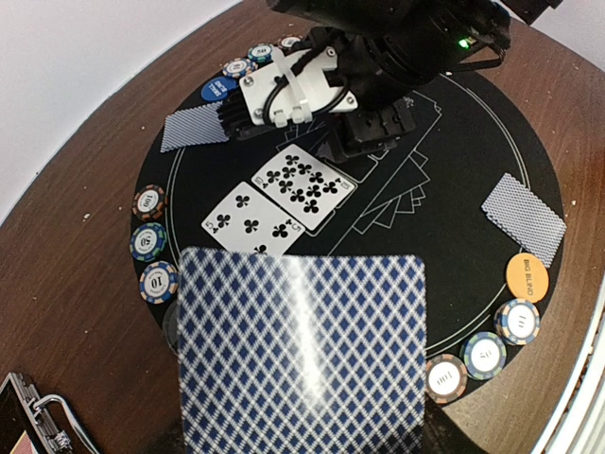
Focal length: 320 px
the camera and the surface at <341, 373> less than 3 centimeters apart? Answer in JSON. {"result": false}
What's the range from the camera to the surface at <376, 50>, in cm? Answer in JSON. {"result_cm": 17.3}
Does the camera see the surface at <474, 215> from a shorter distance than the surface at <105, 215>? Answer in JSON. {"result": true}
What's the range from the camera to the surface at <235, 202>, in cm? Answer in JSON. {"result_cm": 30.4}
